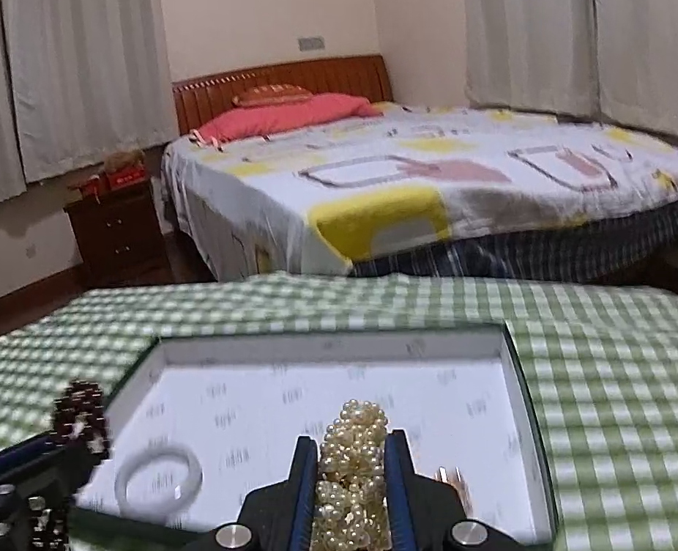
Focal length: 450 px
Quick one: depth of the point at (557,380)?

Approximately 332 mm.

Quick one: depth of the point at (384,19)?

Approximately 2620 mm.

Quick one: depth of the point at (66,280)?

Approximately 2243 mm.

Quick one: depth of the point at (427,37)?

Approximately 2339 mm.

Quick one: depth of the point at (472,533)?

Approximately 65 mm.

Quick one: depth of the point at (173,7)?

Approximately 2160 mm.

